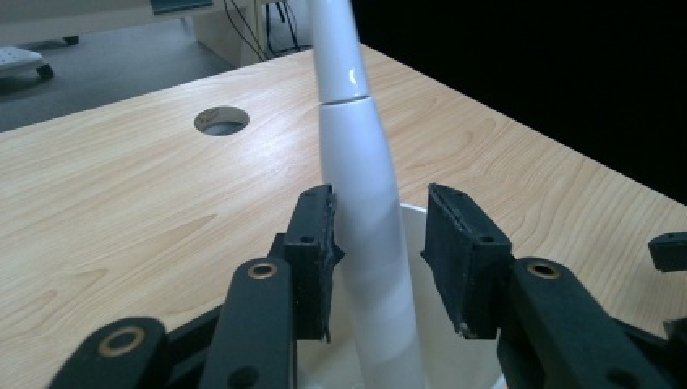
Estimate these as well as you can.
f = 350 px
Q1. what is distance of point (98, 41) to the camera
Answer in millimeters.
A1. roughly 1877 mm

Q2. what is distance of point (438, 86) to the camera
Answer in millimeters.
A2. roughly 410 mm

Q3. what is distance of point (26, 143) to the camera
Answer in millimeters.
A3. roughly 285 mm

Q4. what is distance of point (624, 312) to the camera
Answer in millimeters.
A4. roughly 219 mm

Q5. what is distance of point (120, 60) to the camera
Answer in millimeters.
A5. roughly 1745 mm

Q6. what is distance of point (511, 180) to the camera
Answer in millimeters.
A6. roughly 301 mm

